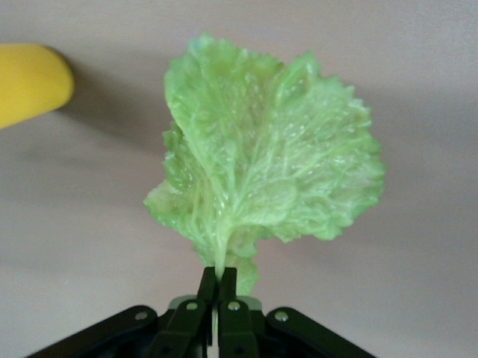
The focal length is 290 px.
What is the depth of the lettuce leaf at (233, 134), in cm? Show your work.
True span ~ 12.0 cm
Endpoints: (167, 74), (340, 232)
Apparent span = sqrt((340 - 167)**2 + (232 - 74)**2) = 234 px
Depth = focal length * true span / apparent span = 290 * 12.0 / 234 = 14.9 cm
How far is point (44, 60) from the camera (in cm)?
20.2
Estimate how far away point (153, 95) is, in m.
0.222
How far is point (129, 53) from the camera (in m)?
0.209
